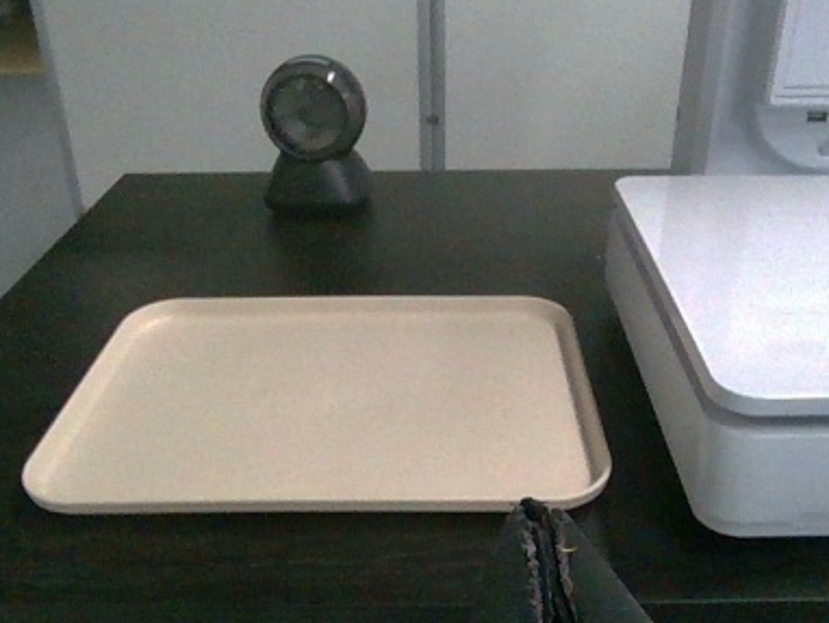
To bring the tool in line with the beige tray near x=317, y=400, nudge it left.
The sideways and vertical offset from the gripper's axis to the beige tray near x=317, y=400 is 8.9 cm left and 22.1 cm down.
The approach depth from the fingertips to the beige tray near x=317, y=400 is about 36.7 cm.
